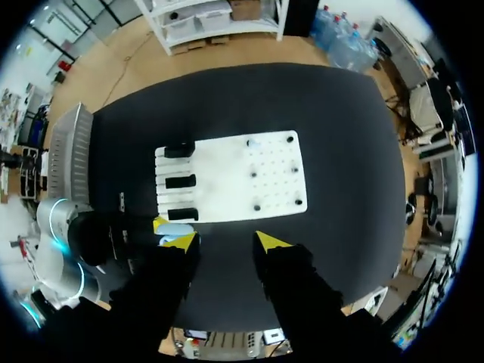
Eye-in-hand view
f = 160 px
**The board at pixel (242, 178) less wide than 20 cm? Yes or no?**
Yes

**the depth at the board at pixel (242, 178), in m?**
0.295

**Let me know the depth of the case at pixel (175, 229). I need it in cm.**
17.4

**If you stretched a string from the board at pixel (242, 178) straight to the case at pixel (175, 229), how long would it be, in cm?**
16.0

